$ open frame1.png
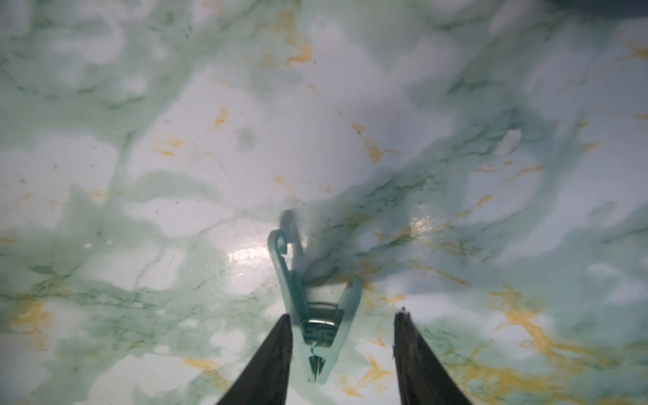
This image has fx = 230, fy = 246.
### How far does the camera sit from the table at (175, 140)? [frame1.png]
3.7 inches

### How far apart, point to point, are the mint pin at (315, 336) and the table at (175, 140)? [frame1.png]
4.1 inches

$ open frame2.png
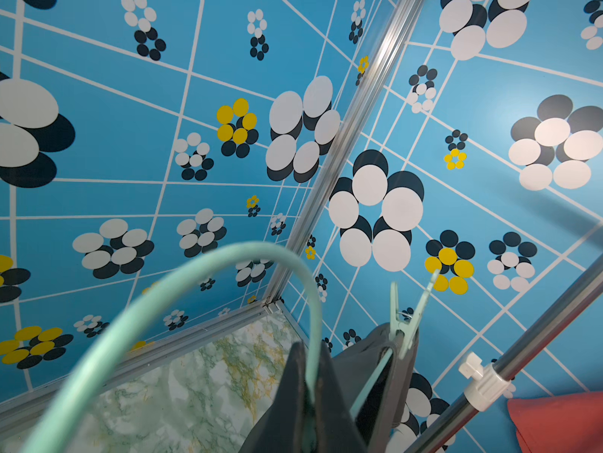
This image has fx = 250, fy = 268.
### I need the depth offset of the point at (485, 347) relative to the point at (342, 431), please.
16.9 inches

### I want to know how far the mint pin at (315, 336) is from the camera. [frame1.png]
4.4 inches

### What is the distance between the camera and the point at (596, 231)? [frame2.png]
14.9 inches

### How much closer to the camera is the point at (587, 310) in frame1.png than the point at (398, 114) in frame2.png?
17.2 inches

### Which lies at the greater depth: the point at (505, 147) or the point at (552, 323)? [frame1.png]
the point at (552, 323)

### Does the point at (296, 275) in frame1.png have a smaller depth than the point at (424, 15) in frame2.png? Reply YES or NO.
YES

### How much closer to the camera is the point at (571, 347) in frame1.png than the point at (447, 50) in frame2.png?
14.2 inches

